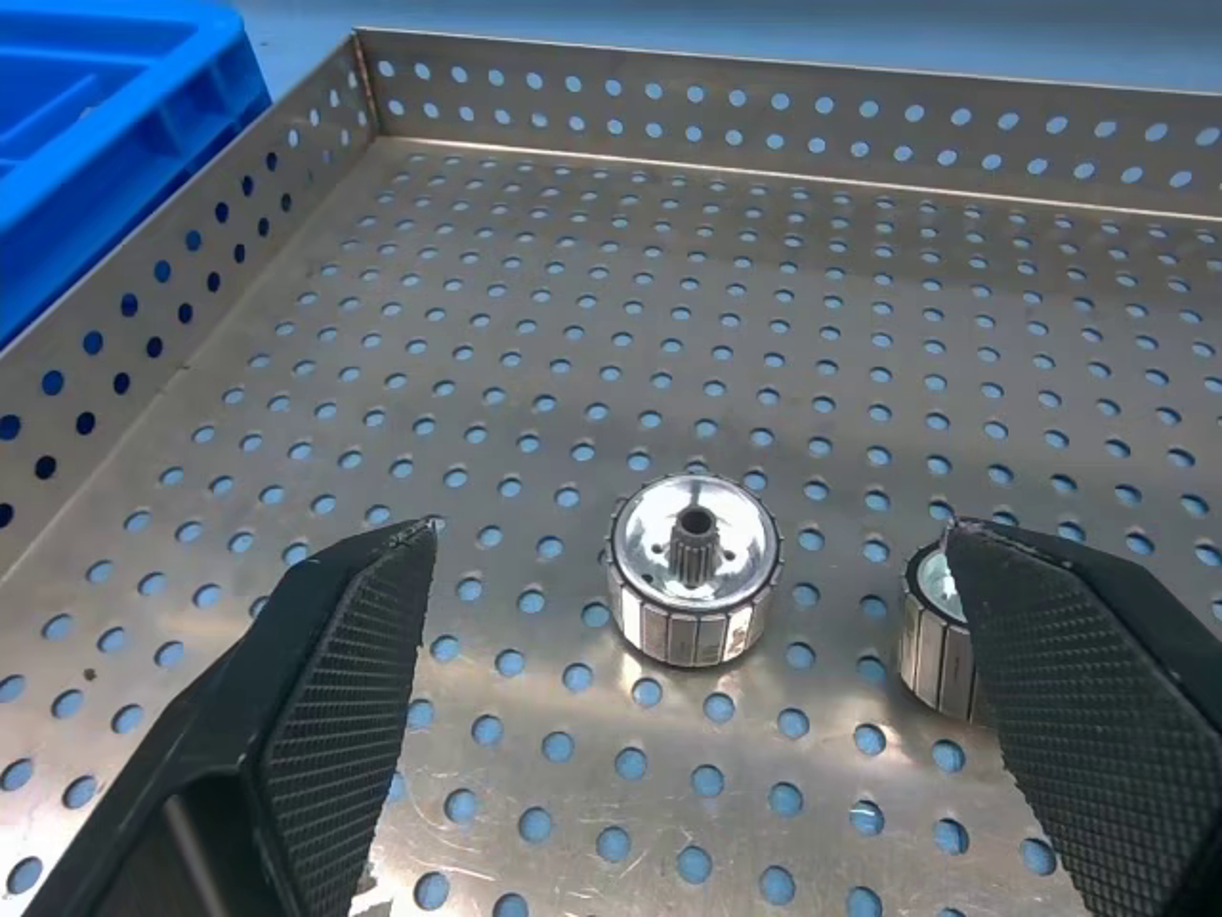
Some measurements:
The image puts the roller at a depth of 0.174 m.
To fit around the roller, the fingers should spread 0.040 m.
